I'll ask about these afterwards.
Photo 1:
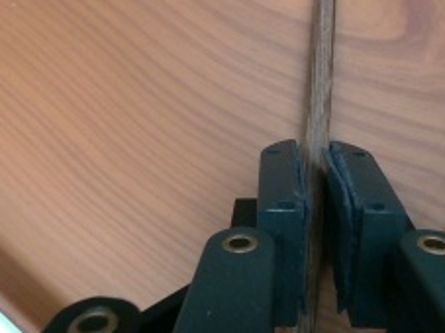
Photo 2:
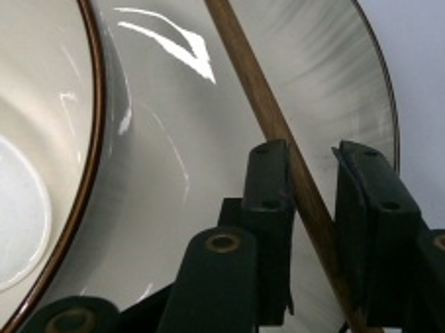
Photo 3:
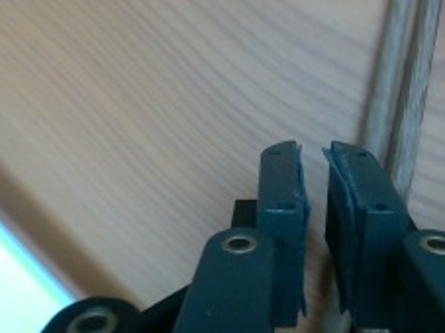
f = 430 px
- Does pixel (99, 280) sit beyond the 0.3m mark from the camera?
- no
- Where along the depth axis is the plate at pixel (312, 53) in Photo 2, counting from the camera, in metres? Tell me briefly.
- Looks like 0.135m.
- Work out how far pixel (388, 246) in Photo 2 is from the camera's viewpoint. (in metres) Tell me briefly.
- Pixel (388, 246) in Photo 2 sits about 0.072m away.
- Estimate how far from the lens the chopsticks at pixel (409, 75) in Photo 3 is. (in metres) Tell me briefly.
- That's 0.128m.
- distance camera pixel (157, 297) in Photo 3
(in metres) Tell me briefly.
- It's 0.119m away.
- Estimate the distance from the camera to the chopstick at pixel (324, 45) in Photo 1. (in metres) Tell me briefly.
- Its depth is about 0.124m.
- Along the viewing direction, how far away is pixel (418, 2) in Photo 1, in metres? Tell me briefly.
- Looks like 0.126m.
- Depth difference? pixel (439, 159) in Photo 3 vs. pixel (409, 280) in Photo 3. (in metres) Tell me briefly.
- Just about 0.058m.
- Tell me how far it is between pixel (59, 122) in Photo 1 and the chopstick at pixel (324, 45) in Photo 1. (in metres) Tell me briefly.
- Looks like 0.080m.
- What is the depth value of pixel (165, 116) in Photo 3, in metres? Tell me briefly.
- Roughly 0.131m from the viewpoint.
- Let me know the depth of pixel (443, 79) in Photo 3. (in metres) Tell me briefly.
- Somewhere near 0.128m.
